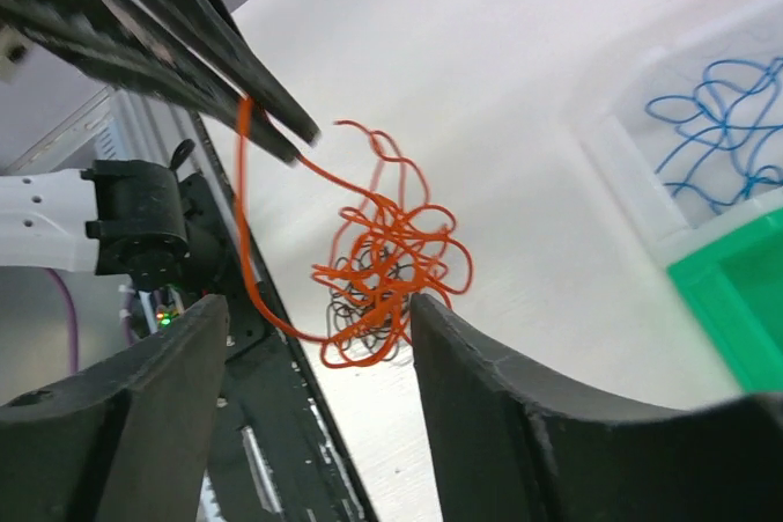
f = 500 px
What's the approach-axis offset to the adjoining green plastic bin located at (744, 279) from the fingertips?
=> 10.0 centimetres
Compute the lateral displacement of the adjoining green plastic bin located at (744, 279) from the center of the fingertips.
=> 26.9 centimetres right
